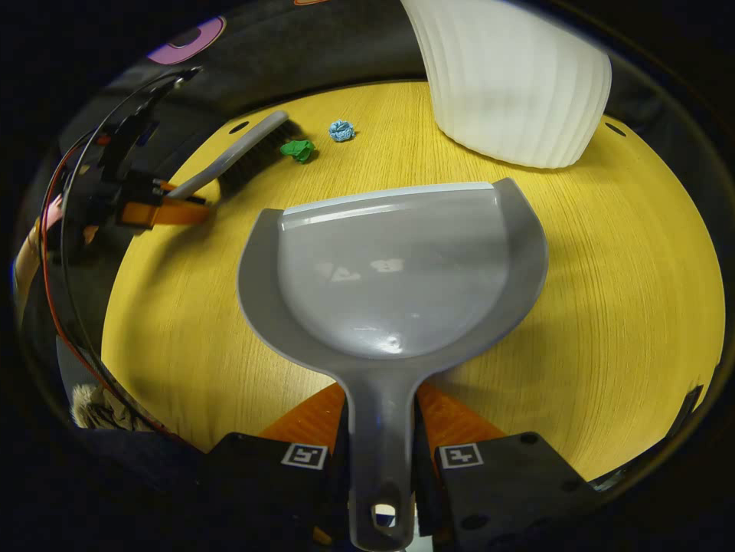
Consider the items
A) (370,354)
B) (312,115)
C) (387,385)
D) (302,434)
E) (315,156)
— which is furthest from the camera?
(312,115)

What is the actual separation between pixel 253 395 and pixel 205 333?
8.0 cm

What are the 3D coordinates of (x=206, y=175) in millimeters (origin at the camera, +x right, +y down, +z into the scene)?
(-188, -132, 215)

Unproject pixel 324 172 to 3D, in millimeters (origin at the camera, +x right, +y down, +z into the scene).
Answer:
(-47, -123, 234)

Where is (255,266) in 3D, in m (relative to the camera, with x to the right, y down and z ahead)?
(-0.082, -0.008, 0.166)

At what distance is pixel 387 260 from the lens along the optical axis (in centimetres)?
17.3

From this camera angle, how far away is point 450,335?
0.466ft

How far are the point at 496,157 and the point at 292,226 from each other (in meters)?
0.21

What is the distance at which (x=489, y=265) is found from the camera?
0.15 metres

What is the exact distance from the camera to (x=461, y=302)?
0.15 meters

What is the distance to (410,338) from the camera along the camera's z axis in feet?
0.48

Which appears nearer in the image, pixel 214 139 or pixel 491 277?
pixel 491 277

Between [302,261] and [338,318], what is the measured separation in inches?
2.41

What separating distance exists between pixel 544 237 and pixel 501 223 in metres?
0.05

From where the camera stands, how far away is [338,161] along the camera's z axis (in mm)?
239

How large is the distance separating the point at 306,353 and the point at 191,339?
0.14 m

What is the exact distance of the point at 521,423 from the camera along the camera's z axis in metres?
0.10

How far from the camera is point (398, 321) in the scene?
15.4cm

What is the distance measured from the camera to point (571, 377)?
0.11 metres

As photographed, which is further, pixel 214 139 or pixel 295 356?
pixel 214 139

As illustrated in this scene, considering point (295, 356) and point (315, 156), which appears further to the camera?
point (315, 156)

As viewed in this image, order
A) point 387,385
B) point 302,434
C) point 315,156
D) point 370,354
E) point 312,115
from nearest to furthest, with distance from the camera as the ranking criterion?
1. point 302,434
2. point 387,385
3. point 370,354
4. point 315,156
5. point 312,115

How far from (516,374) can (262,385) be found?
17.3cm
